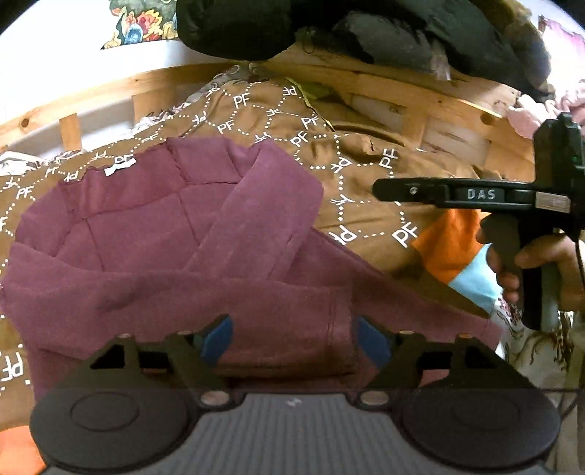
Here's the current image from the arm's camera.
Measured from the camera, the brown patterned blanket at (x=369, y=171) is 14.5 inches away.
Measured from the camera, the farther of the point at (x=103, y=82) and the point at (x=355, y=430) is the point at (x=103, y=82).
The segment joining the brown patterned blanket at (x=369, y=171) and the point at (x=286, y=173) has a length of 4.7 inches.
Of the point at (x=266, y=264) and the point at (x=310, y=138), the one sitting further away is the point at (x=310, y=138).
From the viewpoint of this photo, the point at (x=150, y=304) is 8.5 inches away.
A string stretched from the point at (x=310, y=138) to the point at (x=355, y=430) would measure 18.1 inches.
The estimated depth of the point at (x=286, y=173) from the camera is 14.2 inches.
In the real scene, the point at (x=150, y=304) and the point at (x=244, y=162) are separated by 10.1 inches, point to point.
